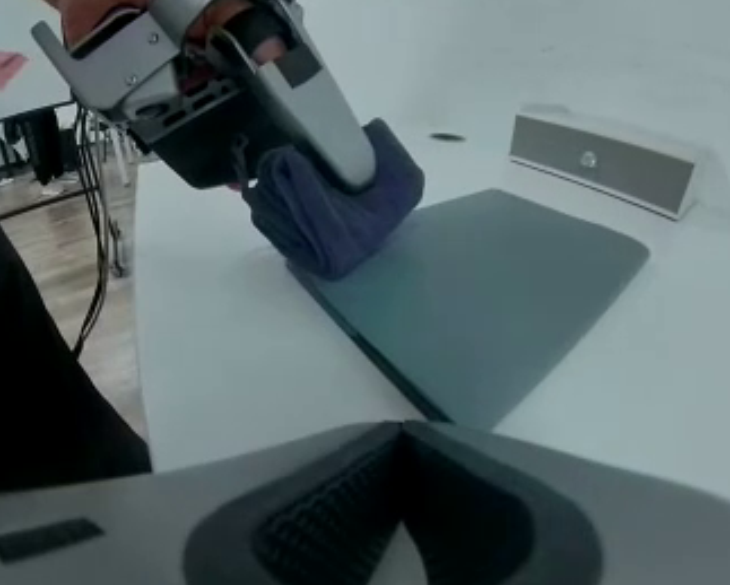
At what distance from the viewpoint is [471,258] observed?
0.184 metres

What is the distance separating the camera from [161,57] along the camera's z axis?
0.121 metres

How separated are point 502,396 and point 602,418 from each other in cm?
4.2

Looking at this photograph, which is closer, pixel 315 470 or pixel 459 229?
pixel 315 470

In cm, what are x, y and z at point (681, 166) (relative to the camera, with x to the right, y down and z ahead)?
(30.9, -11.9, 23.8)

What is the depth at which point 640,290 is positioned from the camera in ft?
0.583

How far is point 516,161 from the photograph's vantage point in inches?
16.21

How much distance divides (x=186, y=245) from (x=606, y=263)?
0.912ft

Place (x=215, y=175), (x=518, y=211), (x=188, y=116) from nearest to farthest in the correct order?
1. (x=188, y=116)
2. (x=215, y=175)
3. (x=518, y=211)

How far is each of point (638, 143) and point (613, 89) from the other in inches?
6.20

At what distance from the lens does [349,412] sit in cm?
12.3

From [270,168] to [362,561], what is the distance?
0.169m

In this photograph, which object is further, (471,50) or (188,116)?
(471,50)

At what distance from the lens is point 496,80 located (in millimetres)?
497

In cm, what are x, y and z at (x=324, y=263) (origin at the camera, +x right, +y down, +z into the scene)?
(-2.0, -1.4, 17.0)

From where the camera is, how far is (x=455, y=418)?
0.122m

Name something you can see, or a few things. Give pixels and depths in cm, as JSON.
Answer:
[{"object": "small grey box", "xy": [611, 159], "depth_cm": 29.9}]

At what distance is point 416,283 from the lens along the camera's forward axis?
168 mm
